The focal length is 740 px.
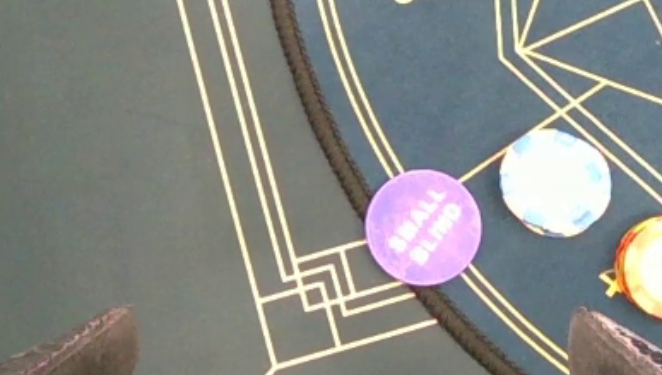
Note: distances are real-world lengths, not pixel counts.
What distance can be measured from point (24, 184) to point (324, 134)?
0.13 m

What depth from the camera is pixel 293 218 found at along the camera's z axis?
0.31m

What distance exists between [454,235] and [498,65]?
0.08 meters

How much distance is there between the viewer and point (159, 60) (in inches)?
12.76

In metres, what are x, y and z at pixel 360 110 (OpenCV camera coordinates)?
(0.013, -0.032, 0.312)

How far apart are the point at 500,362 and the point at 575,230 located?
0.203 ft

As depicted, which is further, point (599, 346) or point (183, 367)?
point (183, 367)

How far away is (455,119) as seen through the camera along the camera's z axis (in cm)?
30.8

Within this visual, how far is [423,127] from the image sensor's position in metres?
0.31

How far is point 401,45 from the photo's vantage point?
1.031 ft

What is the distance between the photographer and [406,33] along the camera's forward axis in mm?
315

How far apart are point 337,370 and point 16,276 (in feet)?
0.46

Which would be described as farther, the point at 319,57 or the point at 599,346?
the point at 319,57

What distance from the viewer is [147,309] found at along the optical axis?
31.0 centimetres

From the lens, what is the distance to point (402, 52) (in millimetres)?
314

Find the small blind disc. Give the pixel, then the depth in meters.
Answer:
[423,226], 0.298 meters

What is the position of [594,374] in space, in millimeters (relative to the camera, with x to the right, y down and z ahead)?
(47, 33, 126)

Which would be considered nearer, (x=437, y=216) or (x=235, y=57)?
(x=437, y=216)
